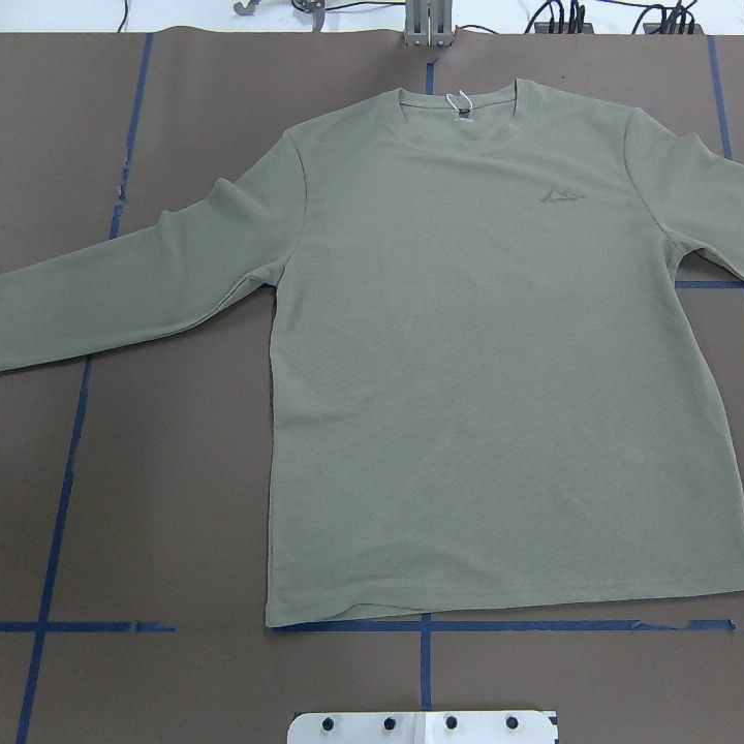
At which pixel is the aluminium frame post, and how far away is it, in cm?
(427, 23), 99.2 cm
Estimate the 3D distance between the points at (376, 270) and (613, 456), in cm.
36.4
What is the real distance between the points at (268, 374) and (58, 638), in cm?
34.8
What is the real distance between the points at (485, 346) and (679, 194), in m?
0.334
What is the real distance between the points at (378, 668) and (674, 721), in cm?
30.3
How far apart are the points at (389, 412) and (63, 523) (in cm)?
37.5
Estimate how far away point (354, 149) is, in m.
0.968
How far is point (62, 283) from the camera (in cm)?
89.1
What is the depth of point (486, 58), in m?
1.028
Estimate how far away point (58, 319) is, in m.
0.873
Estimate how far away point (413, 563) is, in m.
0.773
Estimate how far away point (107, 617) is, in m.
0.759
